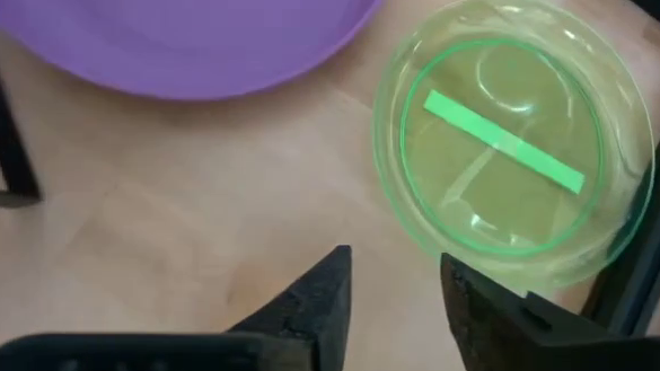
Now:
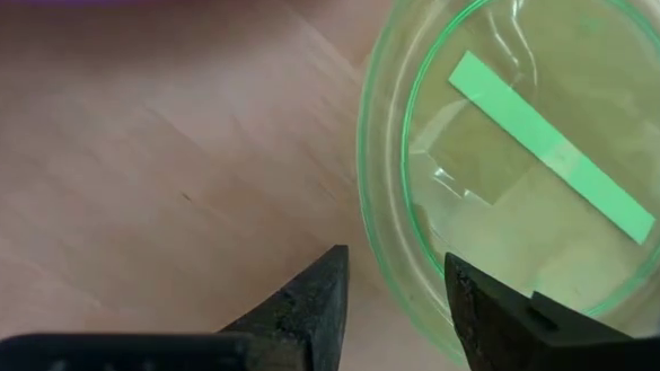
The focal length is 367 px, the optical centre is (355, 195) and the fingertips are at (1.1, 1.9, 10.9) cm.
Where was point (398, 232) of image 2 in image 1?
[406, 196]
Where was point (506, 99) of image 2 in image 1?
[462, 113]
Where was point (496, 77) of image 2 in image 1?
[453, 101]
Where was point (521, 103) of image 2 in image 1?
[473, 111]
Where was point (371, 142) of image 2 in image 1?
[382, 149]
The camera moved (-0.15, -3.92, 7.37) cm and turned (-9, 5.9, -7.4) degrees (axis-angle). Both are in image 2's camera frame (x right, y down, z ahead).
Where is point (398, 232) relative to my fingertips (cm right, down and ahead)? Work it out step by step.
Same point in image 1: (406, 196)
Lens distortion: small
With the camera's turn undone = (406, 196) rotated by (9, -5.9, 7.4) degrees = (371, 142)
Disparity in y = 142 - 232 = -90 px
Pixels from centre = 142 - 195 = -53 px
Depth = (focal length * move down - pixels from centre * move ahead) / disparity = (367 * (-3.92) - (-53) * 7.37) / (-90) = (-1438.64 - (-390.61)) / (-90) = -1048.03 / (-90) = 11.6 cm
Right of the camera = (x - centre x) * depth / focal length = (398 - 355) * 11.6 / 367 = 1.4 cm
Down from the camera = (y - centre y) * depth / focal length = (232 - 195) * 11.6 / 367 = 1.2 cm
Offset = (right, down, depth) - fingertips = (1.4, 1.2, 11.6) - (1.1, 1.9, 10.9) = (0.3, -0.7, 0.7) cm
Would closing now pinch that exact spot? maybe
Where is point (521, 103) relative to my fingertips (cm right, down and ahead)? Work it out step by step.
Same point in image 1: (473, 111)
Lens distortion: small
With the camera's turn undone = (473, 111) rotated by (9, -5.9, 7.4) degrees = (451, 65)
Disparity in x = 451 - 521 = -70 px
Pixels from centre = 451 - 355 = 96 px
Depth = (focal length * move right - pixels from centre * move ahead) / disparity = (367 * (-0.15) - 96 * 7.37) / (-70) = (-55.05 - 707.52) / (-70) = -762.57 / (-70) = 10.9 cm
Right of the camera = (x - centre x) * depth / focal length = (521 - 355) * 10.9 / 367 = 4.9 cm
Down from the camera = (y - centre y) * depth / focal length = (103 - 195) * 10.9 / 367 = -2.7 cm
Offset = (right, down, depth) - fingertips = (4.9, -2.7, 10.9) - (1.1, 1.9, 10.9) = (3.8, -4.6, 0.0) cm
Would closing now pinch that exact spot? no
